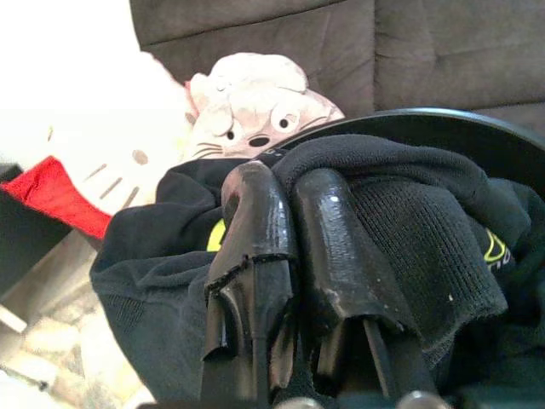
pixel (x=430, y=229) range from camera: 9.4 centimetres
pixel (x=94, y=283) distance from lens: 19.7 centimetres
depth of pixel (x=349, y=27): 85.3 centimetres
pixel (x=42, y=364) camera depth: 99.4 centimetres
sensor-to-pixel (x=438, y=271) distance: 8.9 centimetres
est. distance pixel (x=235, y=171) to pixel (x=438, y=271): 5.9 centimetres
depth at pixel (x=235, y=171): 9.4 centimetres
